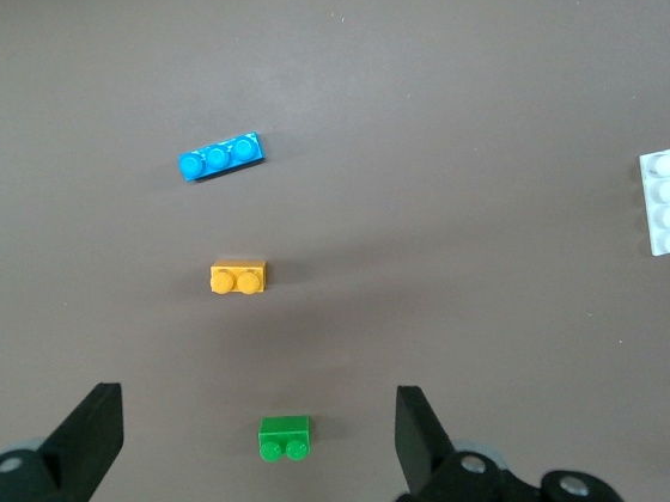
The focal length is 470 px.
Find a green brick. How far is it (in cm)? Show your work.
Position in the image: (285, 439)
Endpoints: (258, 440), (309, 437)
Apparent size = √((309 − 258)² + (440 − 437)²) = 51 px
Real size ≈ 6.4 cm
Distance from the camera = focal length × real size ÷ apparent size = 470 × 6.4 ÷ 51 = 59.0 cm
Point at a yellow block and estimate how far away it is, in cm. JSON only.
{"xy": [237, 277], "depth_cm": 55.0}
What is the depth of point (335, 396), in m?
0.608
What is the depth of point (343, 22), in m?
0.545
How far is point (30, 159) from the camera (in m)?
0.576
